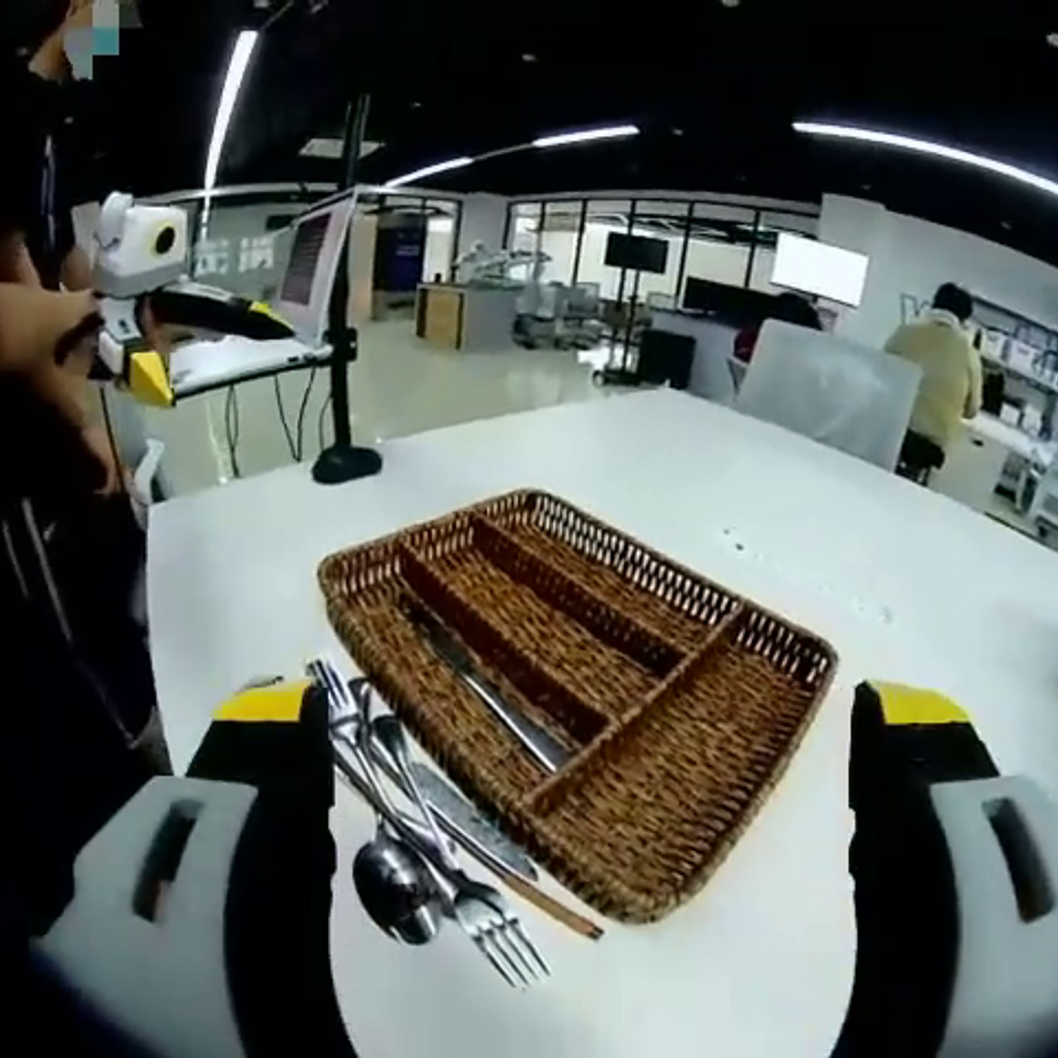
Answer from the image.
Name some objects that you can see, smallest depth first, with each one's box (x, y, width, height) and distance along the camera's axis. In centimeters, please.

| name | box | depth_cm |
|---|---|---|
| silver knife | [412, 760, 126, 122] | 21.9 |
| silver knife | [401, 593, 170, 178] | 27.1 |
| brown wicker basket | [320, 492, 515, 429] | 31.5 |
| white office chair | [734, 320, 187, 152] | 97.7 |
| black monitor | [604, 234, 64, 39] | 404.5 |
| black monitor | [681, 278, 95, 48] | 476.1 |

